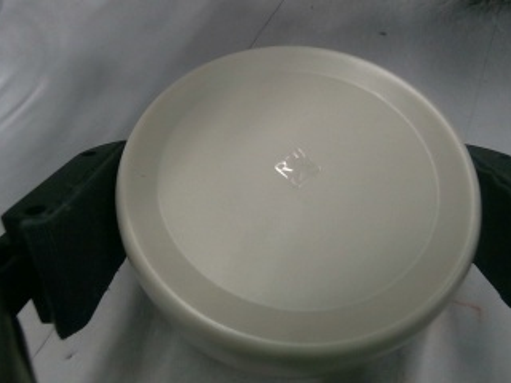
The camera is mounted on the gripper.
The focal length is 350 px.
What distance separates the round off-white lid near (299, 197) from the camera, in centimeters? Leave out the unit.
7.6
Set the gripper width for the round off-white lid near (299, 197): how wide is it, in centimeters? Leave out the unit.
7.7
